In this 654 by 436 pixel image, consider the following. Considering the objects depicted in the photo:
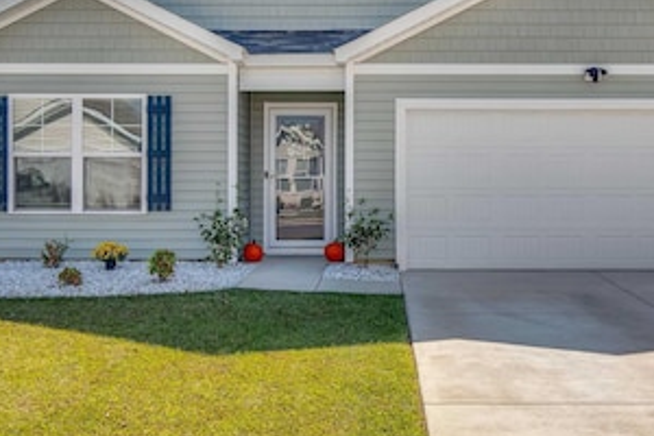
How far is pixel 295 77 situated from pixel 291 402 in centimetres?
656

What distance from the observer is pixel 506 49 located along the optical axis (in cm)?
988

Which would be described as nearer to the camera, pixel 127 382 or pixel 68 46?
pixel 127 382

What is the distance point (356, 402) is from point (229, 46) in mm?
6506

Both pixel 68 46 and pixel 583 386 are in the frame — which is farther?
pixel 68 46

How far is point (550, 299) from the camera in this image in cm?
801

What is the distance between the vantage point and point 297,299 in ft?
26.4

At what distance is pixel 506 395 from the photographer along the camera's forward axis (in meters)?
4.85

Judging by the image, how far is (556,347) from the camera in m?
6.03

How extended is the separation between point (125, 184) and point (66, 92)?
1.44 m

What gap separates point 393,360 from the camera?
5646mm

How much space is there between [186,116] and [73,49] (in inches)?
68.9

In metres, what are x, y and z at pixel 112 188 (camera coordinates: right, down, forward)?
(-2.88, -0.41, 10.45)

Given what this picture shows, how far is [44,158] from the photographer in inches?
411

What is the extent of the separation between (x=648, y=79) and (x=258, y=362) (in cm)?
692

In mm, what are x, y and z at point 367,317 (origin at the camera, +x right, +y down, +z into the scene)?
(382, 918, 7210)

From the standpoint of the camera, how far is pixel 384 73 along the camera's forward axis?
9987 millimetres

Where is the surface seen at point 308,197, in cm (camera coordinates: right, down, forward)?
(-27, -33, 1175)

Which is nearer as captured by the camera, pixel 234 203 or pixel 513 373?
pixel 513 373

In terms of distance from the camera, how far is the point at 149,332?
21.9ft

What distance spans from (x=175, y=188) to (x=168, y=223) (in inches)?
18.8
